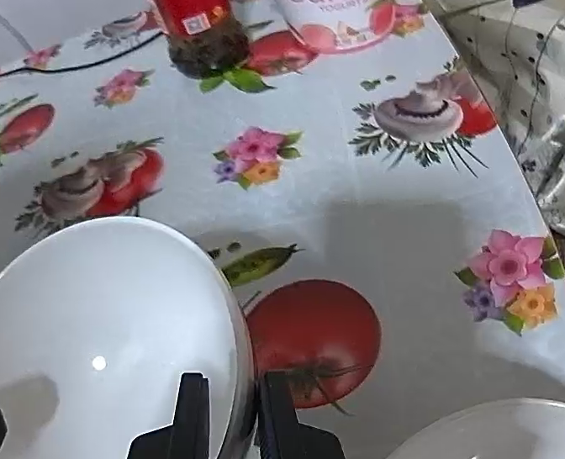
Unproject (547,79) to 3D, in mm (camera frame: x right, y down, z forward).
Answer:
(242, -136, 411)

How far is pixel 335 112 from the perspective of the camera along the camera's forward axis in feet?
1.109

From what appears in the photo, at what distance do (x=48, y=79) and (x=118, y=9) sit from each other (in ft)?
0.603

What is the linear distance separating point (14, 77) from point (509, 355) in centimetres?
55.7

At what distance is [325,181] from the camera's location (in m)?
0.300

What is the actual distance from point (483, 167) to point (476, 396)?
13.1 cm

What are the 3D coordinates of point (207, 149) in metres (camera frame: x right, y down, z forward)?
(-0.050, -0.055, 0.346)

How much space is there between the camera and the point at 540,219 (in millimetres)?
241

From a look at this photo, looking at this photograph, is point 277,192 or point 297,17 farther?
point 297,17

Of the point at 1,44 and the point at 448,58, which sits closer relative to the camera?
the point at 448,58

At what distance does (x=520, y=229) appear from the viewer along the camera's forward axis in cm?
24.4

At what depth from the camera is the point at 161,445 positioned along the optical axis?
0.089 meters

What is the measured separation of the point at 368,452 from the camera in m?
0.201

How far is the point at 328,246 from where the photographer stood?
0.891 ft

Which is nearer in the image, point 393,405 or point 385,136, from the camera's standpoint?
point 393,405

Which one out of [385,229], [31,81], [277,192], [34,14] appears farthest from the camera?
[34,14]

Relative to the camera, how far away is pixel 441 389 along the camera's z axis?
0.210m

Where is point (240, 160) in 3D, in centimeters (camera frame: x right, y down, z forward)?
(-2.6, -4.4, 32.9)

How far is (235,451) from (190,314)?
50mm

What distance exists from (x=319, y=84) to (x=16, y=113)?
1.020 ft

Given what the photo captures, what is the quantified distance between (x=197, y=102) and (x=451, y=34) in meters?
0.301

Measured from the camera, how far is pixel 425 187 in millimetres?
281

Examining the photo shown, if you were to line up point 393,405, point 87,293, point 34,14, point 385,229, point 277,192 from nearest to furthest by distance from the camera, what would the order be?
1. point 87,293
2. point 393,405
3. point 385,229
4. point 277,192
5. point 34,14
